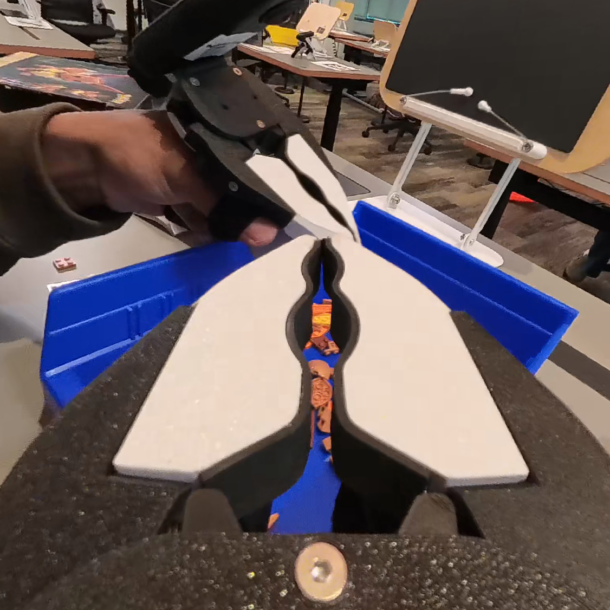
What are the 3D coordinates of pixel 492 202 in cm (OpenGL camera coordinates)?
(24.6, 13.6, -54.6)

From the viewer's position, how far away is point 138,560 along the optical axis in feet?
0.178

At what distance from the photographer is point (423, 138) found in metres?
0.617

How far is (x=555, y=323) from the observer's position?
32.6 centimetres

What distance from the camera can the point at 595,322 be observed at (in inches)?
19.78

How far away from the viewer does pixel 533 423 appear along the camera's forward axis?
73 mm

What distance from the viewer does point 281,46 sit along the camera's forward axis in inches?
117.02

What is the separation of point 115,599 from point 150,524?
0.011 m

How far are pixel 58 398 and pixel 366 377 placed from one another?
22.9 cm

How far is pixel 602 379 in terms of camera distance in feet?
1.375

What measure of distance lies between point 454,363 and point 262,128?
21.4cm

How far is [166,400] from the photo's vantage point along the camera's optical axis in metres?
0.077

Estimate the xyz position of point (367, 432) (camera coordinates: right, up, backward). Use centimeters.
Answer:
(1.0, -2.0, -7.2)

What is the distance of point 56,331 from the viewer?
256 mm

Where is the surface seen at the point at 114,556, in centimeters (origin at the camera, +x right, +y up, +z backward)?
(-2.2, -2.9, -5.5)
